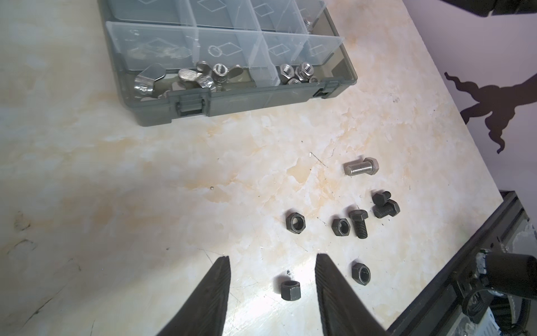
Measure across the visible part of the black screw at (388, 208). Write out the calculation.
Physical span ~ 3.7 cm
Opposite edges: (376, 216), (397, 204)
Apparent span = sqrt((397 - 376)**2 + (216 - 204)**2) = 24 px
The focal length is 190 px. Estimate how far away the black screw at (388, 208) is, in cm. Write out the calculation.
Depth = focal length * physical span / apparent span = 190 * 3.7 / 24 = 29.3 cm
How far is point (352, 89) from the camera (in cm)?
35.2
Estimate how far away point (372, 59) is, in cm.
40.7
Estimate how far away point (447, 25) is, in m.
0.545
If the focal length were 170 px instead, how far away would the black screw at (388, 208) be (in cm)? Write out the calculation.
Depth = focal length * physical span / apparent span = 170 * 3.7 / 24 = 26.2 cm
